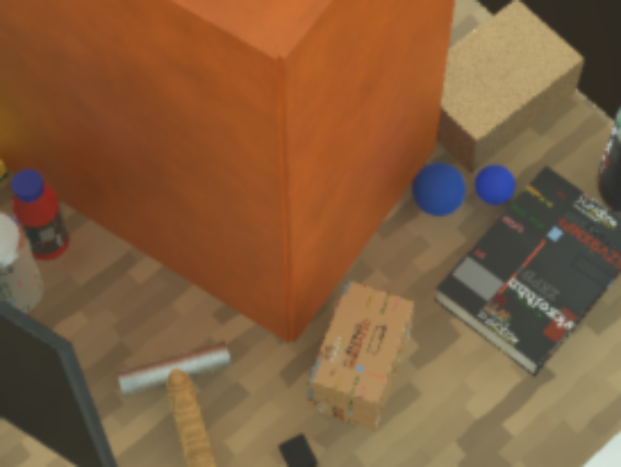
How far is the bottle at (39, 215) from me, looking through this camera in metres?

1.46 metres

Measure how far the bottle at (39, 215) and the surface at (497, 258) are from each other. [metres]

0.46 metres

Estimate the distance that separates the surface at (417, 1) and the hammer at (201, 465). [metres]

0.49 metres

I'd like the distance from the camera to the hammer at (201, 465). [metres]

1.41 metres

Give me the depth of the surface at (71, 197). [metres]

1.54 metres

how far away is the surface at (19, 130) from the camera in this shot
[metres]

1.47 metres

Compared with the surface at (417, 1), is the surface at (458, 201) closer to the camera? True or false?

false

